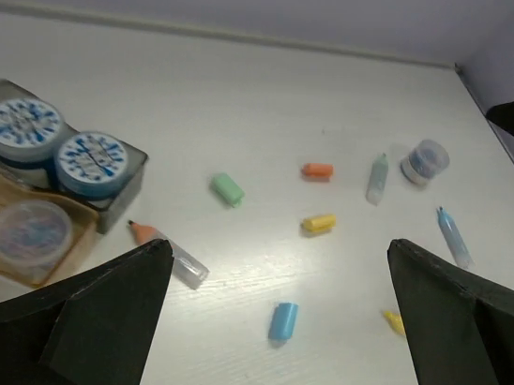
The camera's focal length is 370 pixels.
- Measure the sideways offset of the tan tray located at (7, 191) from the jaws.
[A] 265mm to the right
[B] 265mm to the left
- [B] 265mm to the left
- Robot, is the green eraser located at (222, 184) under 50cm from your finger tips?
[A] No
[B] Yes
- [B] Yes
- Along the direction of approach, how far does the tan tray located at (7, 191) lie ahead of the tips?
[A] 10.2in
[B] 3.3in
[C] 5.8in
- [C] 5.8in
